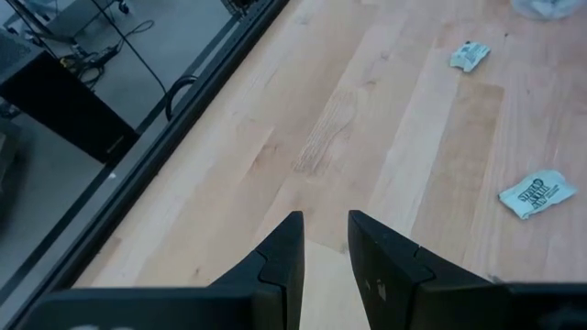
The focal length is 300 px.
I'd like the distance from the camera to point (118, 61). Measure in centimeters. ~222.9 cm.
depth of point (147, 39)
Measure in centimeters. ~230.7 cm.
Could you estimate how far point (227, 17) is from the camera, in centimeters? ~224.6 cm.
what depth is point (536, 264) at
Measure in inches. ~9.6 in.
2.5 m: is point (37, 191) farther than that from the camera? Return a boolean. False
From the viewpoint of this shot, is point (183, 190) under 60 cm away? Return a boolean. True
